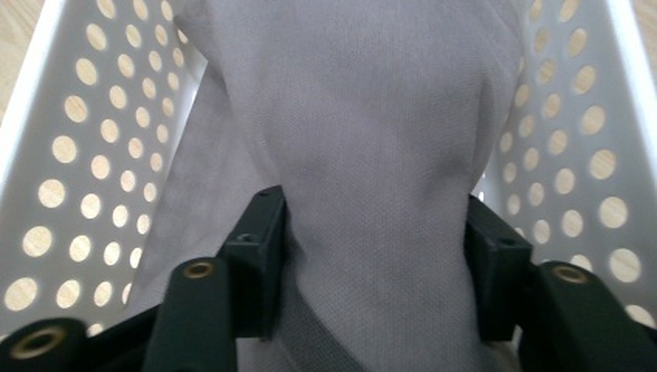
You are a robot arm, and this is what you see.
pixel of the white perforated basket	68,155
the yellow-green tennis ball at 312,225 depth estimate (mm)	no yellow-green tennis ball visible
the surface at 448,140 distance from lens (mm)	84
